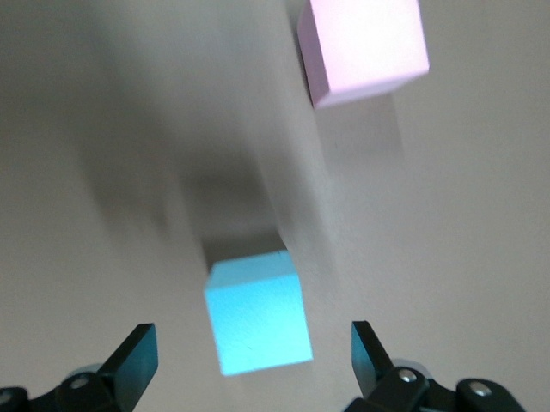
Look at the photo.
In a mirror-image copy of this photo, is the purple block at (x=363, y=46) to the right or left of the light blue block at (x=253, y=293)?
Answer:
Left.
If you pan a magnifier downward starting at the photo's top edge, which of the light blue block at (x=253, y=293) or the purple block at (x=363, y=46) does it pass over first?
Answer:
The purple block.
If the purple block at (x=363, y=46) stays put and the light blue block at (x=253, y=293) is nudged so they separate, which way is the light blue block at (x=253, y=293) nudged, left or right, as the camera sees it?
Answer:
Left.
